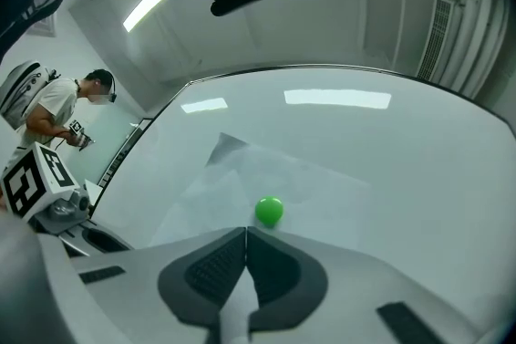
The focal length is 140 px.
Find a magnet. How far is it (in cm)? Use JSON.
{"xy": [269, 210], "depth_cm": 13.9}
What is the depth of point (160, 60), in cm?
212.6
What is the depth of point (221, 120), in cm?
26.3
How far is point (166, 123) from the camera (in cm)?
34.5
